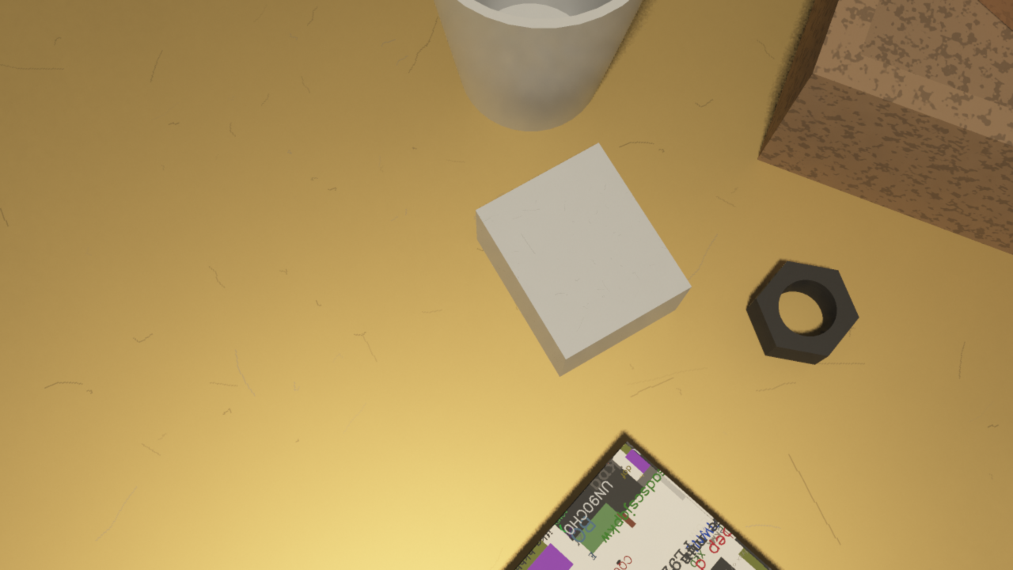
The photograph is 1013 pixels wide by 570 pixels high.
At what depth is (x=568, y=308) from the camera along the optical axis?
14.40 inches

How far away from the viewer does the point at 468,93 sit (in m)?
0.41

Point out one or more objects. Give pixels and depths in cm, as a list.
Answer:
- nut (828, 301): 39.2 cm

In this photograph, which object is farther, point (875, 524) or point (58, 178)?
point (58, 178)

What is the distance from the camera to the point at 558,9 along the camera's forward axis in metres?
0.43

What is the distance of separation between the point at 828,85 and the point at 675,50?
0.09m

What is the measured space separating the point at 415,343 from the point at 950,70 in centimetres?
23.5

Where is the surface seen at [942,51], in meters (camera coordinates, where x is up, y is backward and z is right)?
(0.092, -0.427, 0.172)

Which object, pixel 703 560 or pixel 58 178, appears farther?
pixel 58 178

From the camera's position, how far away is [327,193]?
1.350ft

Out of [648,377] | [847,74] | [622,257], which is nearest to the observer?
[847,74]

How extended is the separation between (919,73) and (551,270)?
0.575ft

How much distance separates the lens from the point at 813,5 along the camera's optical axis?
0.43 metres

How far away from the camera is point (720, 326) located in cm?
40.0

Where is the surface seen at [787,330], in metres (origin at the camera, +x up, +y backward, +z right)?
(-0.016, -0.382, 0.099)

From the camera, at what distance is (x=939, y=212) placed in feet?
1.31

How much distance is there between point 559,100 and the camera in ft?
1.26

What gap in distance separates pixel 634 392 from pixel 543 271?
0.06 meters
